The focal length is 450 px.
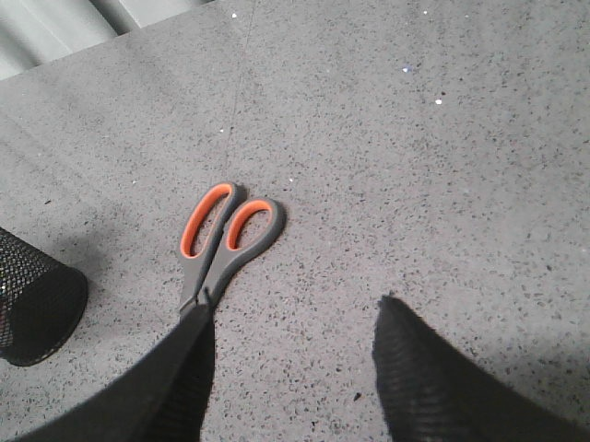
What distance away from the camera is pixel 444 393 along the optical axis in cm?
7.2

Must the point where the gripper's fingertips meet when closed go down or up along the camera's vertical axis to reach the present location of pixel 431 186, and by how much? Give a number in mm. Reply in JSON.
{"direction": "up", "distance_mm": 48}

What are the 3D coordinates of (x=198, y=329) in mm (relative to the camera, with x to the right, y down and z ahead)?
(-21, 25, 96)

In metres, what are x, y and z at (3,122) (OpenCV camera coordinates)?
(-0.389, -0.117, 0.600)

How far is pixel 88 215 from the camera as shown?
0.413 meters

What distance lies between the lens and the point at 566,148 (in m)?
0.267

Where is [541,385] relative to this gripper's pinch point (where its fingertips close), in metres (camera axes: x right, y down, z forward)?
(0.109, 0.047, 0.089)

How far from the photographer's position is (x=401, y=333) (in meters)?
0.093

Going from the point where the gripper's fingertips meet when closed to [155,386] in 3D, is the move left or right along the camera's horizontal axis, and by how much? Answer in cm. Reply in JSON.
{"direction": "left", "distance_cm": 2.5}

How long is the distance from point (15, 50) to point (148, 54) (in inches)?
10.31

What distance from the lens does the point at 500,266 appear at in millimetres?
243

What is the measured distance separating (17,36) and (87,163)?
0.339m

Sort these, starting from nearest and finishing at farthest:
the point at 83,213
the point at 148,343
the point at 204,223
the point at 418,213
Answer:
the point at 418,213 < the point at 148,343 < the point at 204,223 < the point at 83,213

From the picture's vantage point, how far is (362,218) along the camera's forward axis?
29.5 cm

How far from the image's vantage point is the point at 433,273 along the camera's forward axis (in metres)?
0.255

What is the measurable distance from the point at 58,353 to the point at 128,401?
0.310 metres

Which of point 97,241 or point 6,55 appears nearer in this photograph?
point 97,241

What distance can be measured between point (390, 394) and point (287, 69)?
36.5 centimetres

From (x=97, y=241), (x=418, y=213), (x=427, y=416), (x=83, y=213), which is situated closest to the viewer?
(x=427, y=416)

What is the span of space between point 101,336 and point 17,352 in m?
0.064

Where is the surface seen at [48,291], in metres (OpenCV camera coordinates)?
(-0.185, 0.059, 0.336)

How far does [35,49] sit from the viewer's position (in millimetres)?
674

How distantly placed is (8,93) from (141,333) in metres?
0.518

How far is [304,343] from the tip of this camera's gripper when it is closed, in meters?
0.152

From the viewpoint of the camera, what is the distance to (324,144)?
0.348 m

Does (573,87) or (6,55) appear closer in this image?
(573,87)

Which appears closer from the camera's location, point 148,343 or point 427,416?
point 427,416
